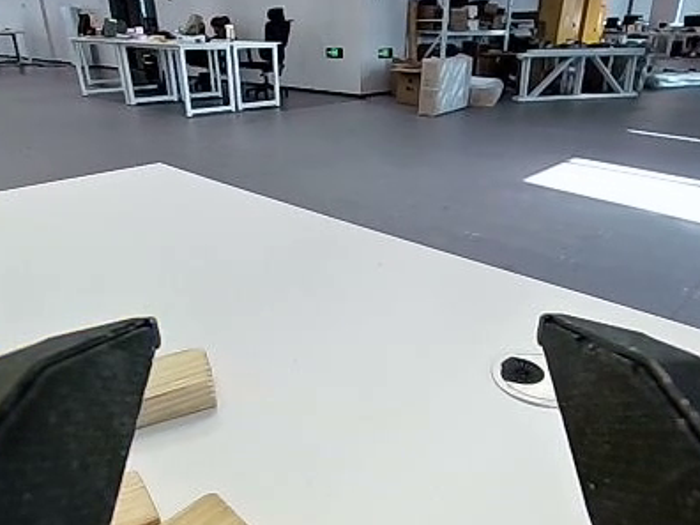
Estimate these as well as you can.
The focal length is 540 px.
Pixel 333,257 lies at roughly 51 cm from the camera.
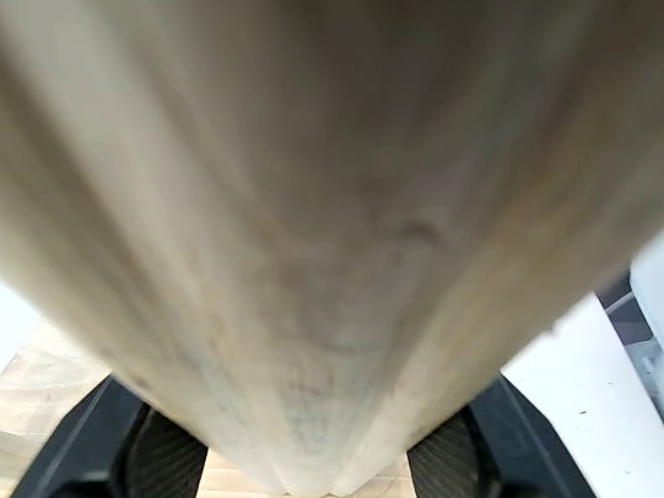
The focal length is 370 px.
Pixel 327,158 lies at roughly 4 cm from the camera.
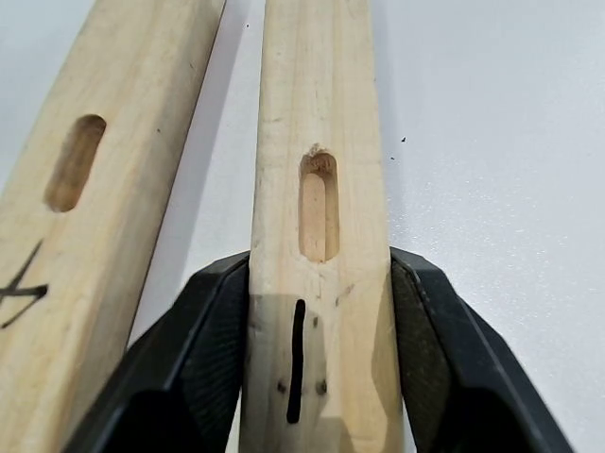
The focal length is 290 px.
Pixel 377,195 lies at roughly 9 cm from the camera.
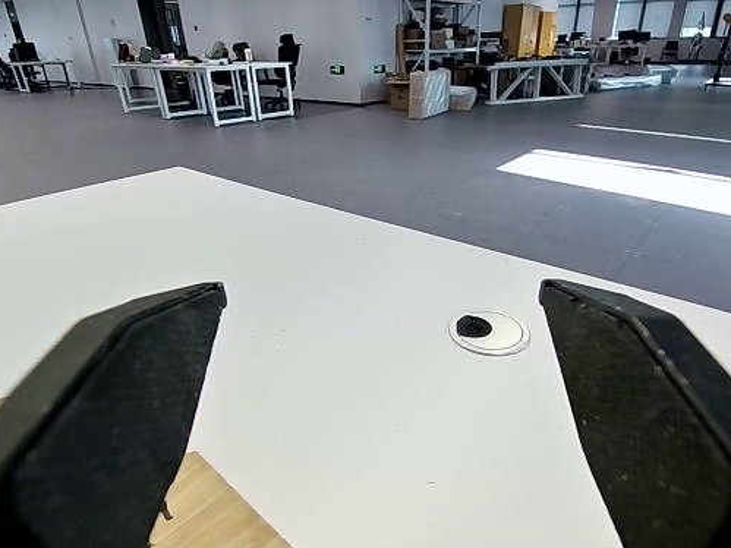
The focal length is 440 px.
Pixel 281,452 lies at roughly 24 cm from the camera.
